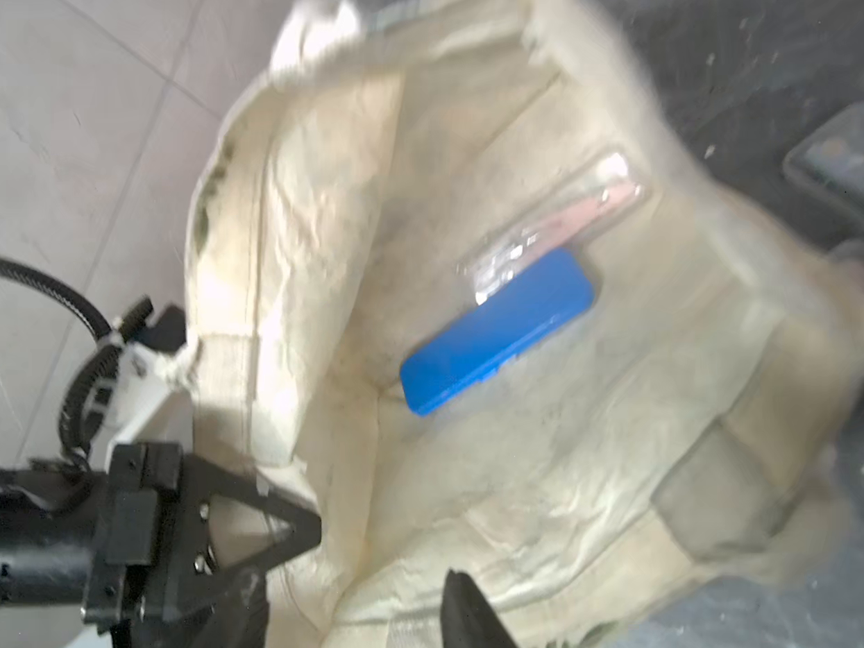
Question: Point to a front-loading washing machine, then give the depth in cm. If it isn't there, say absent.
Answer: absent

Question: Where in the image can you see the canvas bag? If it isn't there, say absent.
Answer: (546, 486)

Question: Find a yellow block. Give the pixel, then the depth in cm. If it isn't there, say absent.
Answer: absent

